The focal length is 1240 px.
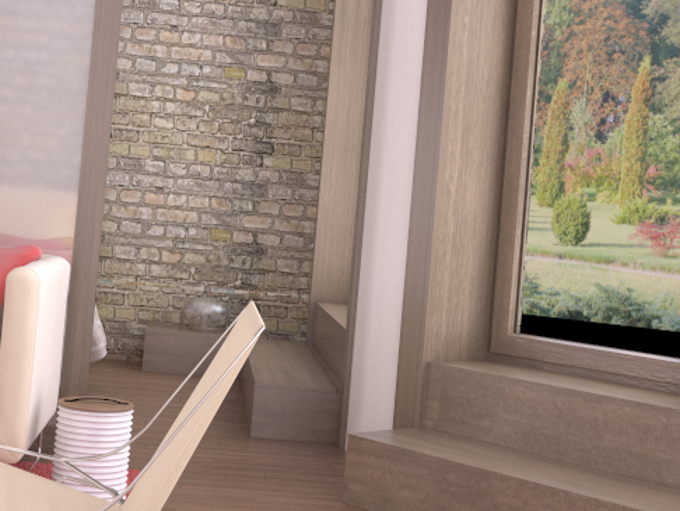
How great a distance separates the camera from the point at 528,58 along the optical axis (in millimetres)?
4795

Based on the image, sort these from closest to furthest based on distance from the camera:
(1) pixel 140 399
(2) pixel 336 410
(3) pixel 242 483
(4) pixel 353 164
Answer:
(3) pixel 242 483
(2) pixel 336 410
(1) pixel 140 399
(4) pixel 353 164

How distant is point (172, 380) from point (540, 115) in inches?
119

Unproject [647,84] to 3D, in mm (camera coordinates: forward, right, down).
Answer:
(4467, 1100, -614)

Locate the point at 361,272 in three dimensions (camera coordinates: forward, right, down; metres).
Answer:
(5.27, 0.09, 0.07)

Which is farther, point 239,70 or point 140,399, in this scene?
point 239,70

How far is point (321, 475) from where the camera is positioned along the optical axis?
479 cm

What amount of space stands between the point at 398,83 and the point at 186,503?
5.82ft

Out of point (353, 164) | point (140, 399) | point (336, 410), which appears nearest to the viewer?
point (336, 410)

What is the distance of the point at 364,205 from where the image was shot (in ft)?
17.5

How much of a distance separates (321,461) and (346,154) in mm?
2594

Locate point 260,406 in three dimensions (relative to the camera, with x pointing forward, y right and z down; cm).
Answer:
(543, -34, 65)

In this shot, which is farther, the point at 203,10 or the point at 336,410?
the point at 203,10

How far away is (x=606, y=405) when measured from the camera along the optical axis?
162 inches

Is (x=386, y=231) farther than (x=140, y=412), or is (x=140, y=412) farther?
(x=140, y=412)

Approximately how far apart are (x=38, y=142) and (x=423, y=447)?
1.85m

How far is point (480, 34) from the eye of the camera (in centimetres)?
472

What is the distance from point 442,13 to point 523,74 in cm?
43

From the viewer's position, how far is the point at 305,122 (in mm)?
7637

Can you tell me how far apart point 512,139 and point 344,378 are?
128cm

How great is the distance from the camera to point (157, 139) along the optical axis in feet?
24.8

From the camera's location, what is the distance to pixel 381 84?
5.12 m

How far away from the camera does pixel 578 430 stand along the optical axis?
420 cm
